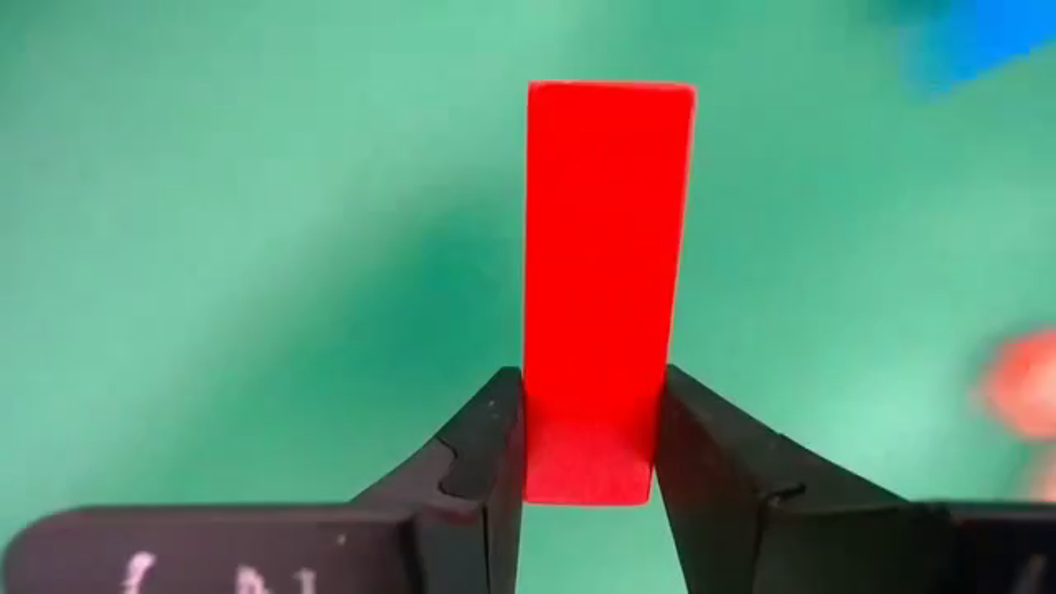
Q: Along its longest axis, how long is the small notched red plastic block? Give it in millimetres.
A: 74mm
